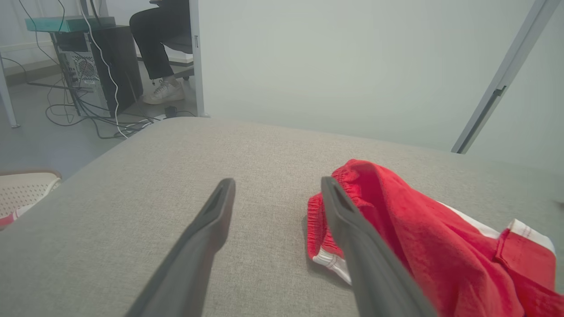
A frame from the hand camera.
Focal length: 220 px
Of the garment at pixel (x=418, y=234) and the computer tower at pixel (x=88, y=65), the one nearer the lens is the garment.
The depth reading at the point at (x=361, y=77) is 71.5 centimeters.
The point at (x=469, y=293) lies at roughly 15.5 centimeters from the camera.
